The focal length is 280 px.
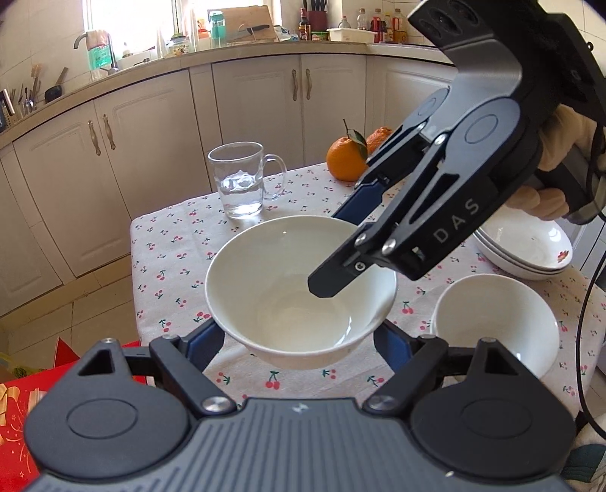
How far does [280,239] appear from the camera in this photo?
0.648 ft

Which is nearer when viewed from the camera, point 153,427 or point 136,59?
point 153,427

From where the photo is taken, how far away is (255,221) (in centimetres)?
40.9

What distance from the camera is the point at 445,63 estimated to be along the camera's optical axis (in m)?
0.77

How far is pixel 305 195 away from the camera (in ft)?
1.50

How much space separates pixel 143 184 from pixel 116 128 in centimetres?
26.1

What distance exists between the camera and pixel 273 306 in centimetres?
18.2

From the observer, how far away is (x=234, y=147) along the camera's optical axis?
0.40m

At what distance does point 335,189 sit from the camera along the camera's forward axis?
0.47 metres

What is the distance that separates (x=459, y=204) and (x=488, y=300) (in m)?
0.19

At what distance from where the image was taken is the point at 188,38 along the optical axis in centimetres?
102.5

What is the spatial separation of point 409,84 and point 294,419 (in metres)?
1.31

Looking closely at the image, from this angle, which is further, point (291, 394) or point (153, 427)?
point (291, 394)

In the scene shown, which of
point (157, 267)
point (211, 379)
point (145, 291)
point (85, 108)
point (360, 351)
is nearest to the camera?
point (211, 379)

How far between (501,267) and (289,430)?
34.8 cm

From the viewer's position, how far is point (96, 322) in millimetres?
933

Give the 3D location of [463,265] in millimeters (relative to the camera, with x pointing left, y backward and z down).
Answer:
(-207, -316, 14)

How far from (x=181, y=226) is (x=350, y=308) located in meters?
0.32

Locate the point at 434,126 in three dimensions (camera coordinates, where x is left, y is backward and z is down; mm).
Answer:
(-67, -119, -64)

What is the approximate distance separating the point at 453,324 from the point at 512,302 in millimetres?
61

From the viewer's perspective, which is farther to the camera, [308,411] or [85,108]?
[85,108]

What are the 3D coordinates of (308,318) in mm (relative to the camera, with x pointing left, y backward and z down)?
(-5, -177, 40)

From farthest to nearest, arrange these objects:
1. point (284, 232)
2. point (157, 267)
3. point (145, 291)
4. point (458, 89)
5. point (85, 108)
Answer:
point (85, 108), point (157, 267), point (145, 291), point (284, 232), point (458, 89)
